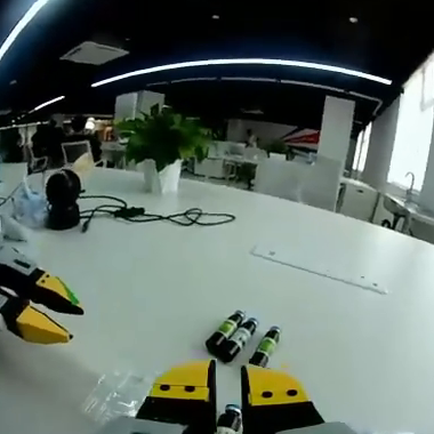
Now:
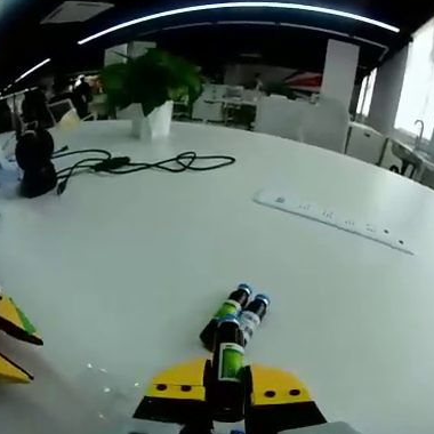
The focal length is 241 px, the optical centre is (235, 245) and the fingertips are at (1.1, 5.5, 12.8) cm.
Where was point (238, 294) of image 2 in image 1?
[235, 316]
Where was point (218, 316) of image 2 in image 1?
[221, 331]
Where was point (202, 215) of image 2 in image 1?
[208, 261]
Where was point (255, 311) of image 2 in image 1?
[247, 328]
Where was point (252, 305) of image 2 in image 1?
[246, 324]
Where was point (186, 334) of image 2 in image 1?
[193, 341]
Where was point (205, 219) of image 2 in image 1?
[210, 265]
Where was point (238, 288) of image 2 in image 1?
[235, 313]
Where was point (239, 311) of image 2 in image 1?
[235, 328]
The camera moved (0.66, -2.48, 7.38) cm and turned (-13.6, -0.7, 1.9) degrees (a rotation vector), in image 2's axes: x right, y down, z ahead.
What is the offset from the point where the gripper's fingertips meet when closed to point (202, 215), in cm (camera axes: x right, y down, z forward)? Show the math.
Match in image 1: (208, 261)
Lens distortion: too large to triangulate
Depth by eye ≈ 35.2 cm
Right of the camera = (x - centre x) * depth / focal length = (202 - 235) * 35.2 / 241 = -4.8 cm
Down from the camera = (y - centre y) * depth / focal length = (215 - 245) * 35.2 / 241 = -4.4 cm
From the fingertips = (right, down, depth) - fingertips = (-4.8, -4.4, 35.2) - (1.1, 5.5, 12.8) = (-5.9, -9.9, 22.4) cm
Between the fingers? no
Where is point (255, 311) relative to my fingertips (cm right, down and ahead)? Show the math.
Match in image 1: (247, 328)
Lens distortion: too large to triangulate
Depth by eye ≈ 20.3 cm
Right of the camera = (x - centre x) * depth / focal length = (255 - 235) * 20.3 / 241 = 1.7 cm
Down from the camera = (y - centre y) * depth / focal length = (311 - 245) * 20.3 / 241 = 5.6 cm
From the fingertips = (right, down, depth) - fingertips = (1.7, 5.6, 20.3) - (1.1, 5.5, 12.8) = (0.6, 0.1, 7.5) cm
Between the fingers? no
